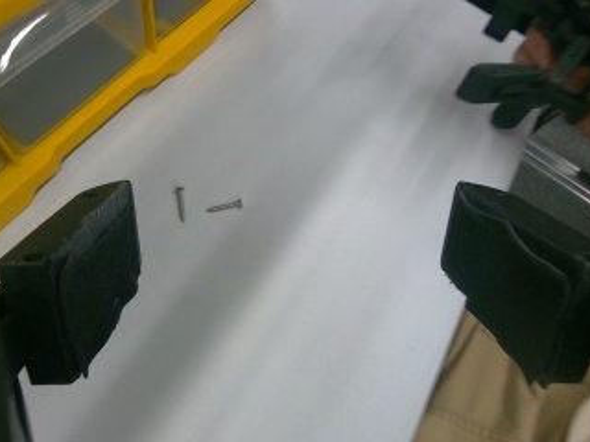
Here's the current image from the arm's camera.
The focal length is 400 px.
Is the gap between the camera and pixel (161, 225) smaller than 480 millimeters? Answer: Yep.
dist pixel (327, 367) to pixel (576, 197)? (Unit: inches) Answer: 49.2 inches.
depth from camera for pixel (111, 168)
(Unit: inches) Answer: 10.5 inches.
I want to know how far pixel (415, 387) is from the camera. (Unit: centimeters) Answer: 25.7 centimeters.
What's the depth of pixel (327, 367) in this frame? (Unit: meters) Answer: 0.250 meters.
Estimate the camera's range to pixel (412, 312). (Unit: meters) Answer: 0.277 meters.
